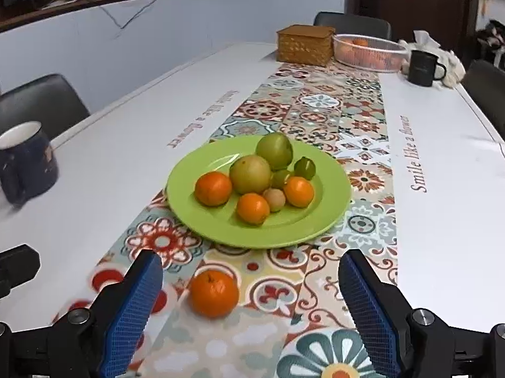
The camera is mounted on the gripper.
Which of the two, the dark mug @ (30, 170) or the orange @ (213, 186), is wider in reality?
A. the orange
B. the dark mug
B

Pretend the robot grabs the orange @ (213, 186) and brings it to the green plate @ (292, 226). Does the gripper carry it left or right in the frame?
A. left
B. right
B

Against the wicker box @ (303, 44), is the dark mug farther from or nearer to the camera? Choose farther or closer.
A. farther
B. closer
B

what's the camera-frame offset from the orange @ (213, 186) to the dark mug @ (30, 170) (left/right, up/down, forward/back)?
A. right by 10.2 inches, up by 0.7 inches, forward by 0.5 inches
B. left by 10.2 inches, up by 0.7 inches, forward by 0.5 inches
B

Is the wicker box @ (303, 44) to the left or right of the dark mug in the image?
A. left
B. right
B

Please state whether the orange @ (213, 186) is down or up from the wicker box @ (303, 44) in the image frame.
A. down
B. up
A

depth check: moving the wicker box @ (303, 44) to the green plate @ (292, 226), does it go closer to the camera or farther from it?
A. closer
B. farther
A

